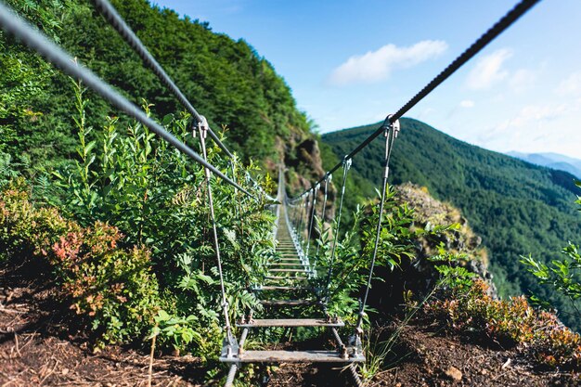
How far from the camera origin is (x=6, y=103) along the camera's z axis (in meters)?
4.53

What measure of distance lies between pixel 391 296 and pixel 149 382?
2865 millimetres

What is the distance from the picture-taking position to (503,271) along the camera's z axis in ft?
163

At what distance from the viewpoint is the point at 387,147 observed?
1553mm

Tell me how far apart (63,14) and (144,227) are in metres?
10.1

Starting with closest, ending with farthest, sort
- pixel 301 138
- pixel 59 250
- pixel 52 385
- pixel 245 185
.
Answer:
pixel 52 385, pixel 59 250, pixel 245 185, pixel 301 138

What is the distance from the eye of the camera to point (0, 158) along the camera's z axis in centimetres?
440

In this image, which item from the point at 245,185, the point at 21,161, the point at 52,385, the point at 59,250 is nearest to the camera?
the point at 52,385

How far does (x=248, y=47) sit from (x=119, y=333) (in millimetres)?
29775

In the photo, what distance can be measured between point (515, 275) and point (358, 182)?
29.4 metres

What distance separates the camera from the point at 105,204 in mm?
1902

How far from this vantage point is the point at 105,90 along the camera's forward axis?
2.01ft

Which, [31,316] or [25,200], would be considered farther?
[25,200]

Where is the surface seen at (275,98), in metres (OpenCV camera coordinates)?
(-1.27, -7.84, 26.66)

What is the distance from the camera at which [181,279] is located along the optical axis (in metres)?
1.78

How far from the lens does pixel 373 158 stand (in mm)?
67688

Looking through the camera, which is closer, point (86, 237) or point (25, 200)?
point (86, 237)

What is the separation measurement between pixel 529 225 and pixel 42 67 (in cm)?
7305

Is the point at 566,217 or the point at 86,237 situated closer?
the point at 86,237

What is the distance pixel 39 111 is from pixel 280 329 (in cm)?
707

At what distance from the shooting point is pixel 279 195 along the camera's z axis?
577 inches

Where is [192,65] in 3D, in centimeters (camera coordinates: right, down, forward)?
(-465, -608, 1529)

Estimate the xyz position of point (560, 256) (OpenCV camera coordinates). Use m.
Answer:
(36.92, 8.64, 44.09)
